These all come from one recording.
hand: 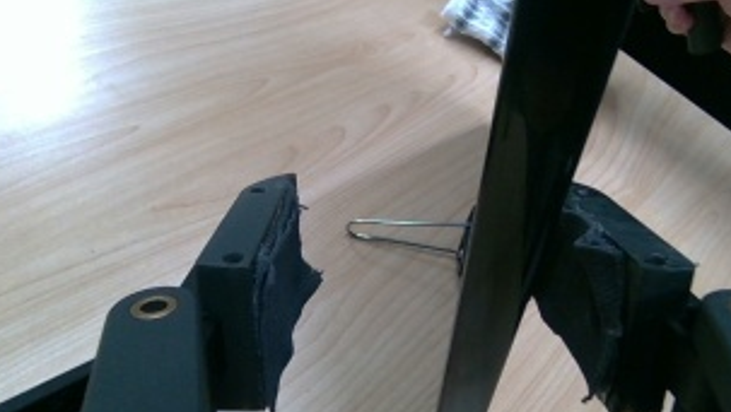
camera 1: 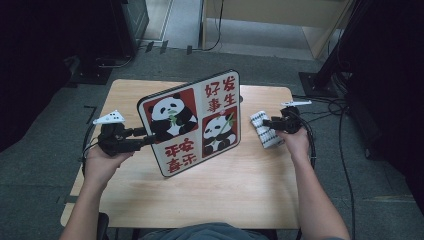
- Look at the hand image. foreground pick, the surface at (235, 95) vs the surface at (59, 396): The surface at (59, 396)
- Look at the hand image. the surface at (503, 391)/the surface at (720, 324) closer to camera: The surface at (720, 324)
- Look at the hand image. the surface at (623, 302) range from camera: 7.6 cm
